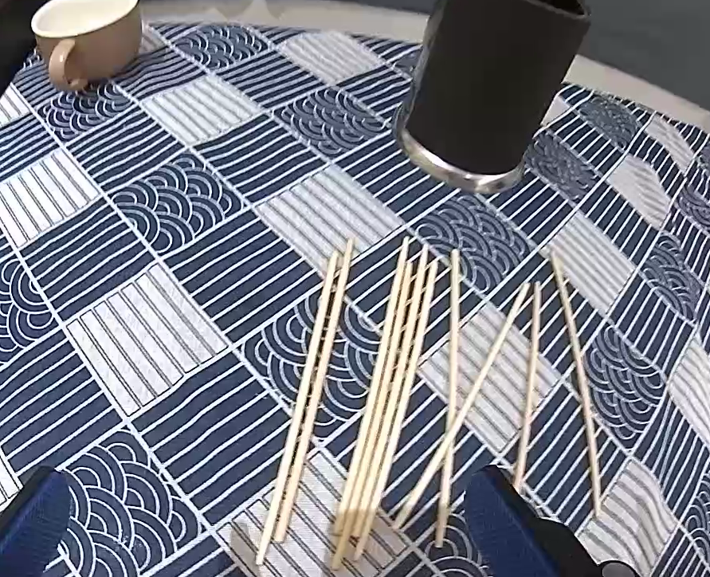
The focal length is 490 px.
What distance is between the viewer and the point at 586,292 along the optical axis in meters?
0.350

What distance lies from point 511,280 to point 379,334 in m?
0.111

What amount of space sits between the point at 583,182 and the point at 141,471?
0.427m

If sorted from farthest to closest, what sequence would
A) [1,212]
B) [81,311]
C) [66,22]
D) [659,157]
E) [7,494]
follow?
[659,157], [66,22], [1,212], [81,311], [7,494]

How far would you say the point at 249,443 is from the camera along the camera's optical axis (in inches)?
9.72

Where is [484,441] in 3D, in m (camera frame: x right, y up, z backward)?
(0.079, -0.088, -0.274)

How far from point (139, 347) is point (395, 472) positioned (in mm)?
162

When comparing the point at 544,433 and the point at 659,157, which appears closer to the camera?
the point at 544,433

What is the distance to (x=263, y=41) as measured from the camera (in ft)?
1.431

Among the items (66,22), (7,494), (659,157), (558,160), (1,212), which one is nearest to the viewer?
(7,494)

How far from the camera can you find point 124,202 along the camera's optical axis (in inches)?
12.26

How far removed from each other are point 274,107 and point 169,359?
0.759 ft

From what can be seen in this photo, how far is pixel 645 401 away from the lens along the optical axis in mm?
311

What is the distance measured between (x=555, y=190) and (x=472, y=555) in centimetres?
30.2

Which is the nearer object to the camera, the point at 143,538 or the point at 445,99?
the point at 143,538

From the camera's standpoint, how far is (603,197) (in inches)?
16.36

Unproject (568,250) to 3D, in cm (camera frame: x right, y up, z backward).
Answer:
(17.2, 3.3, -36.8)

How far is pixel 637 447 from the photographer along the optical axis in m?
0.291

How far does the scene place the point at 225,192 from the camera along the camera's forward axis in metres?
0.328

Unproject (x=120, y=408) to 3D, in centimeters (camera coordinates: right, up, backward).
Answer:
(-12.7, -6.5, -24.1)

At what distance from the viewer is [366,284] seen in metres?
0.312

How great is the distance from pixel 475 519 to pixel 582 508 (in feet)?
0.689
